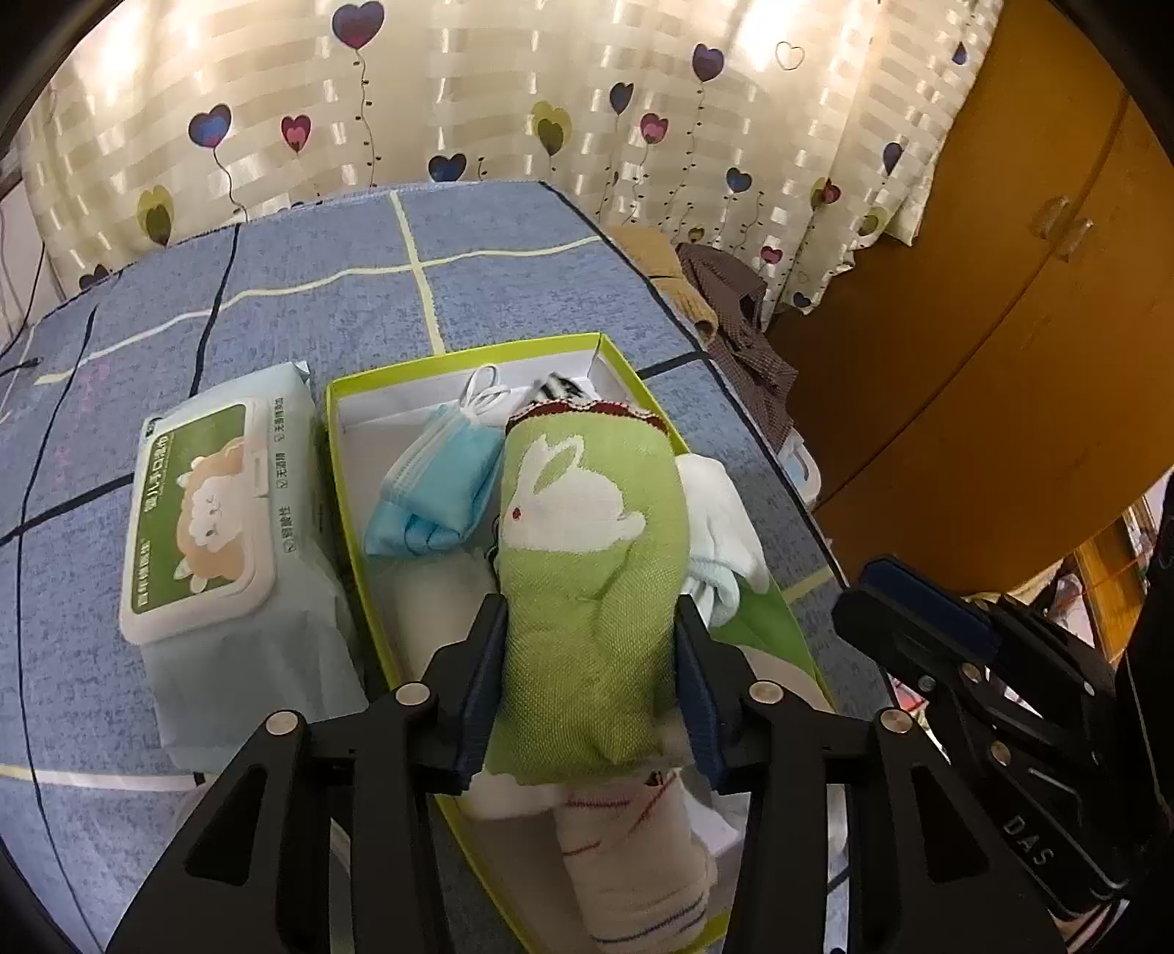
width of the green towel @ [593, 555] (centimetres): 4.6
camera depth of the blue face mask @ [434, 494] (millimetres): 145
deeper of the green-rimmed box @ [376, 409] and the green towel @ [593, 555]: green-rimmed box
